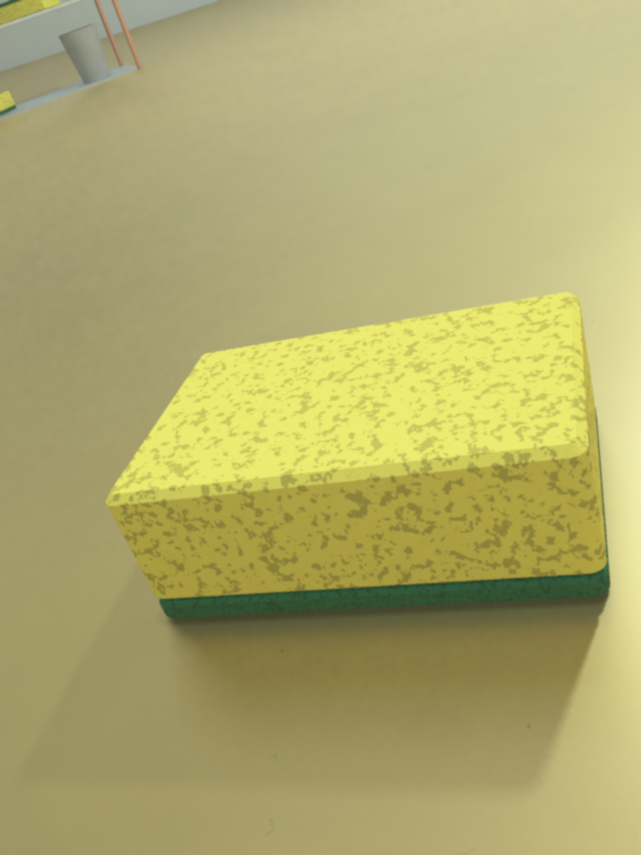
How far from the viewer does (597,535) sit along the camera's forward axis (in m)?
0.174

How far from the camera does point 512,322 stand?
214 millimetres

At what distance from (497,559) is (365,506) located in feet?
0.101

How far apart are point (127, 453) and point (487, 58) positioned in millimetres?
575

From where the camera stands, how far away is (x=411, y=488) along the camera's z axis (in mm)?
177

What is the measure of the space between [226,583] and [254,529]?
0.021m

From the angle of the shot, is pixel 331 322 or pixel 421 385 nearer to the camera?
pixel 421 385

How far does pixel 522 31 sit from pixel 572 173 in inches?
17.66

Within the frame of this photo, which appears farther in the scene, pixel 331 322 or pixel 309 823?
pixel 331 322

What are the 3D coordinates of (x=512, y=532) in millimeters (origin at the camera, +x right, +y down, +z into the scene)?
(41, 22, 177)

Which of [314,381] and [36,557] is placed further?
[36,557]

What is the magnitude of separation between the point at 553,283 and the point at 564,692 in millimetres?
192

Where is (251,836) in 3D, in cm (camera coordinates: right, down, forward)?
(-1.3, 7.7, 15.9)

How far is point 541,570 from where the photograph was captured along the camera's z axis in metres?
0.181

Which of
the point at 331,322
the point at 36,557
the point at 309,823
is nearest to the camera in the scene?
the point at 309,823

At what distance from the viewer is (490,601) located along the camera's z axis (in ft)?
0.623

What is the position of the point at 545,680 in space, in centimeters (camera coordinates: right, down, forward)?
(4.5, 5.1, 16.9)

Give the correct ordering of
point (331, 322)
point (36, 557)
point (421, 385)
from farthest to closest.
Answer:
point (331, 322)
point (36, 557)
point (421, 385)

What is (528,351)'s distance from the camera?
199 mm

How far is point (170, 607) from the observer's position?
8.50 inches

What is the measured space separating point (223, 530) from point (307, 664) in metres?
0.036

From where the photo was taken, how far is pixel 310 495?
184 millimetres

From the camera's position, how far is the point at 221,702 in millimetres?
190
